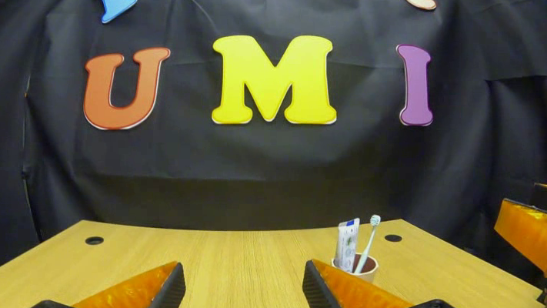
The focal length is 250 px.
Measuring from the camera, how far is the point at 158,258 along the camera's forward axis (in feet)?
1.377

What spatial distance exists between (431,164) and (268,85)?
20.53 inches

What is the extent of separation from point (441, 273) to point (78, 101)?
37.44 inches

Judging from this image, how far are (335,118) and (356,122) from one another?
58 millimetres

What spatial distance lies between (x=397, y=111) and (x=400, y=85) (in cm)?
8.0

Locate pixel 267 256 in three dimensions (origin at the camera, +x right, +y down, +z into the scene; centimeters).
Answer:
(-0.9, 24.3, 47.4)

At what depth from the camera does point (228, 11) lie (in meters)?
0.501

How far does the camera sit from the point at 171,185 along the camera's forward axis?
0.515 meters

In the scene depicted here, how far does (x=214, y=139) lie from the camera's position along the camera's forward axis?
519 millimetres

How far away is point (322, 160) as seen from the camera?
560mm

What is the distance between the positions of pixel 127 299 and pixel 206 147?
1.492 feet

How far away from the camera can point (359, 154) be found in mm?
576

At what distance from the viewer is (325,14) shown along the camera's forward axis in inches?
20.72

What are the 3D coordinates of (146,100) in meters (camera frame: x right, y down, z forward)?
(-0.288, -0.145, 0.501)

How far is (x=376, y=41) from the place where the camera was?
0.552 metres

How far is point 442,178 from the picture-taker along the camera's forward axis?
0.596m

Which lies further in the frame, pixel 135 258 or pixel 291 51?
pixel 291 51

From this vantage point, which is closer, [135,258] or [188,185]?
[135,258]

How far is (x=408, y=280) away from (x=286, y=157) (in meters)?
0.397

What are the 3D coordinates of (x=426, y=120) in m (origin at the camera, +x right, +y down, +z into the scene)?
(0.431, -0.111, 0.589)
